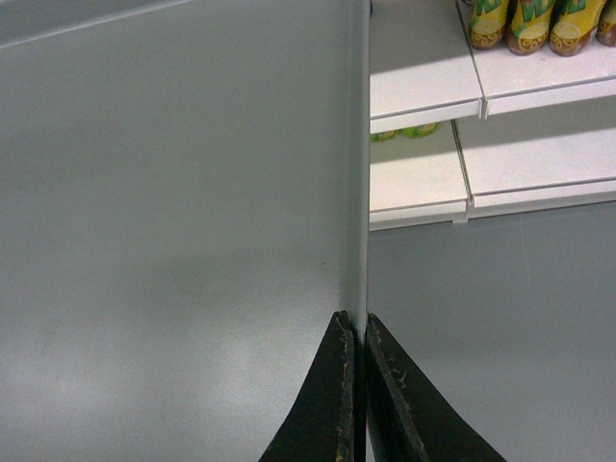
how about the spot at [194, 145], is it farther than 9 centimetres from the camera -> yes
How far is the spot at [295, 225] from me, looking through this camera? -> 11.7 centimetres
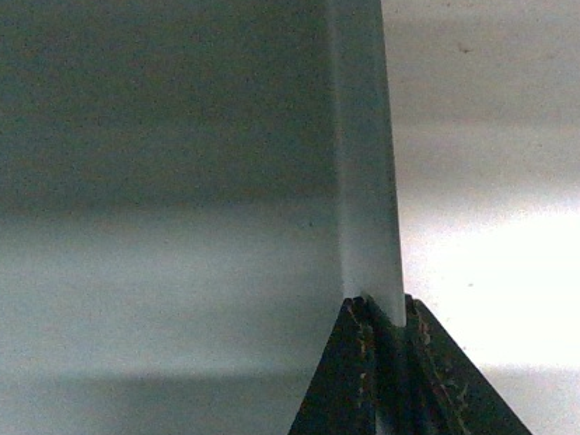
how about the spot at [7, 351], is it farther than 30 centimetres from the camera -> no
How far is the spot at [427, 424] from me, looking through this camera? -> 7.5 centimetres
